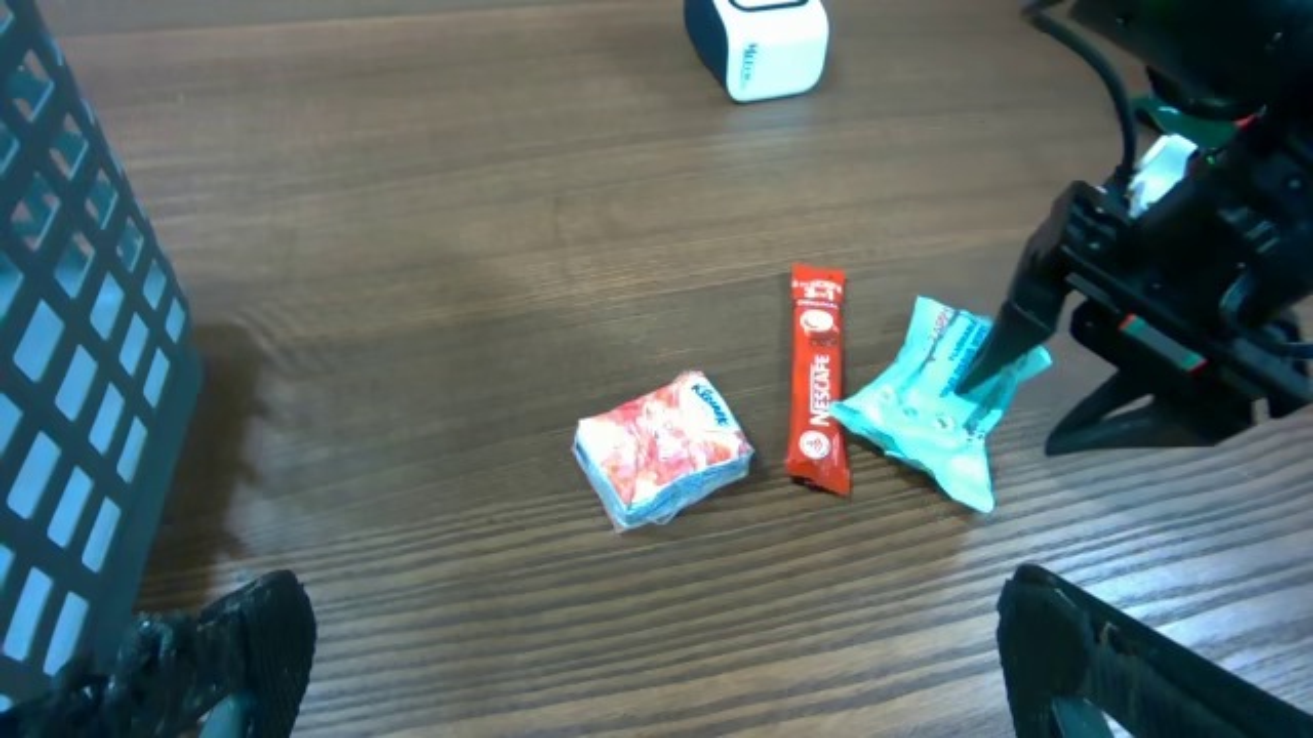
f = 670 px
- How far into the scene is the red-and-white packet at (817, 454), counting from the camera?
- ~32.3 cm
- To pick up the package at (663, 449), how wide is it across?
- ~7.1 cm
- Depth estimate for the package at (663, 449), please.
- ~30.3 cm
